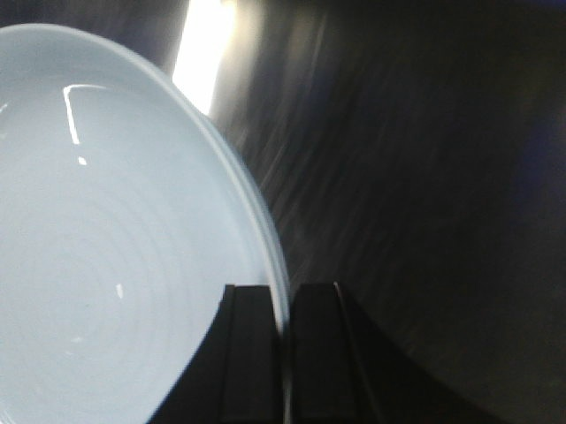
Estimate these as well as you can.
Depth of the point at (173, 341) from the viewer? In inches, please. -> 6.0 inches
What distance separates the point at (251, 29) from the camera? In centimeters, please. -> 29.4 centimeters
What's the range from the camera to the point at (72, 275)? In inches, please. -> 6.5 inches
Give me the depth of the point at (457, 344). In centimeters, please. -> 21.4 centimeters
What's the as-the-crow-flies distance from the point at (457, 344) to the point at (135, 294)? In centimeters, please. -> 15.2 centimeters
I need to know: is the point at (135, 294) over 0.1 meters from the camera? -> yep
